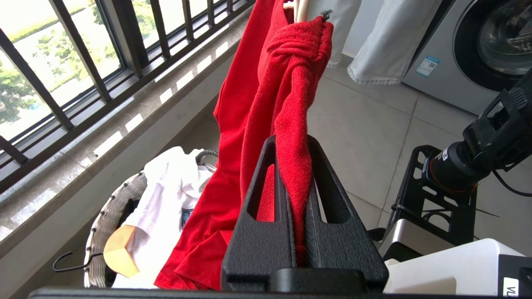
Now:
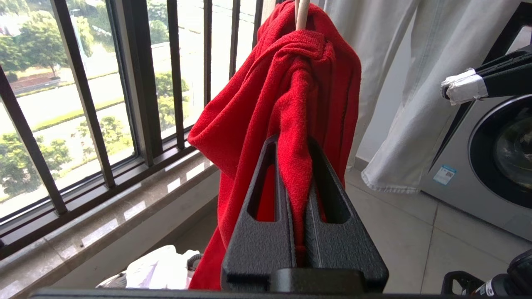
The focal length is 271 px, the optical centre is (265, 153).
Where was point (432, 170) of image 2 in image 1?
[415, 62]
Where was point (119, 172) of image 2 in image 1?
[111, 86]
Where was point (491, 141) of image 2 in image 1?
[478, 27]
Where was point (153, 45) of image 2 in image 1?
out of view
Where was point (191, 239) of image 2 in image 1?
[193, 141]
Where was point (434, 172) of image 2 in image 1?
[418, 64]
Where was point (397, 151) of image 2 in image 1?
[381, 42]
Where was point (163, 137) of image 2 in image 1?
[146, 46]
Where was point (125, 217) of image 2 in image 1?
[127, 129]
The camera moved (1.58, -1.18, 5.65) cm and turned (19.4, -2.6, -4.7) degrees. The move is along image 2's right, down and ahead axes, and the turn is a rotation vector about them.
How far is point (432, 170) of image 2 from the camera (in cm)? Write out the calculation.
In image 1: (415, 62)
Lens distortion: small
Without the rotation = (415, 62) rotated by (-19.4, 2.6, 4.7) degrees = (427, 168)
Parallax in x = 427 − 432 = -5 px, too small to triangulate
Estimated depth ≈ 132.2 cm
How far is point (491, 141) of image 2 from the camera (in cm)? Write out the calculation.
In image 1: (478, 27)
Lens distortion: small
Without the rotation = (478, 27) rotated by (-19.4, 2.6, 4.7) degrees = (485, 141)
Parallax in x = 485 − 491 = -6 px, too small to triangulate
Estimated depth ≈ 114.1 cm
